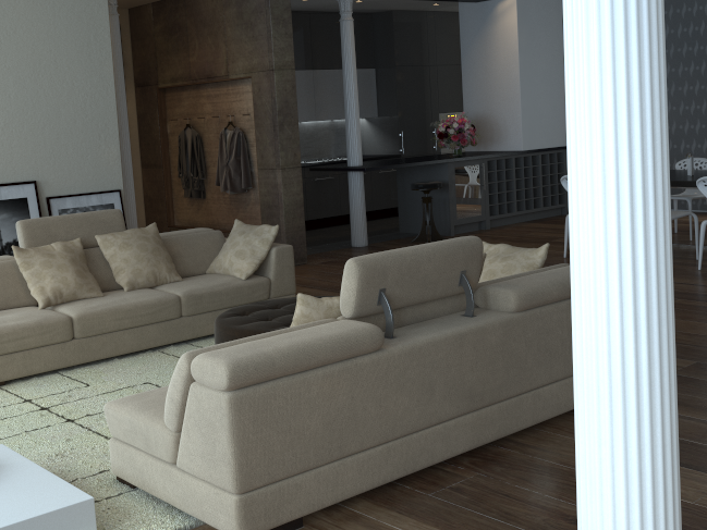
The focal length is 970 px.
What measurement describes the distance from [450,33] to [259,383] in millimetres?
11845

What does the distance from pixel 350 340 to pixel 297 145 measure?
6.42m

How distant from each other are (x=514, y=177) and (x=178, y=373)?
925cm

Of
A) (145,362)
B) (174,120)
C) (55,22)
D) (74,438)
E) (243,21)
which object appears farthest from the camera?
(174,120)

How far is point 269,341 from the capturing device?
369cm

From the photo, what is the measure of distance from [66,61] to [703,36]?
804cm

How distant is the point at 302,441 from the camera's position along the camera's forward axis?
11.9ft

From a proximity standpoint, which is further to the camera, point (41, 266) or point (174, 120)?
point (174, 120)

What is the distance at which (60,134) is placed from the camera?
27.1 feet

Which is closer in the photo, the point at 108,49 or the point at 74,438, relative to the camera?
the point at 74,438

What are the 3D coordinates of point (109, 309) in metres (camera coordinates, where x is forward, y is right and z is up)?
(6.32, -1.60, -0.29)

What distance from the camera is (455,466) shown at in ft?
13.9

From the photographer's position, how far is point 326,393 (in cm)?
369

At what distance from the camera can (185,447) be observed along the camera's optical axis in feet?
12.1

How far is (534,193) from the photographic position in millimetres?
12813

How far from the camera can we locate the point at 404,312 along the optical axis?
4.30 m

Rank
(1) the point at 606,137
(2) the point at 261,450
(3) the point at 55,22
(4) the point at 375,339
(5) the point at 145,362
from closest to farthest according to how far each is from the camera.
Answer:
(1) the point at 606,137
(2) the point at 261,450
(4) the point at 375,339
(5) the point at 145,362
(3) the point at 55,22

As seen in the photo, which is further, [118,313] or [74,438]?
[118,313]

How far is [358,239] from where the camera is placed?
1120 cm

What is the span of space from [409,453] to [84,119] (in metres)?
5.50

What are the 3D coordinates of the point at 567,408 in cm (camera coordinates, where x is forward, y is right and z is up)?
(470, 102, -69)

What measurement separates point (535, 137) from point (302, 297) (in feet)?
29.5

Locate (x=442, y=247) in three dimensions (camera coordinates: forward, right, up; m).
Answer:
(4.30, 0.40, 0.08)
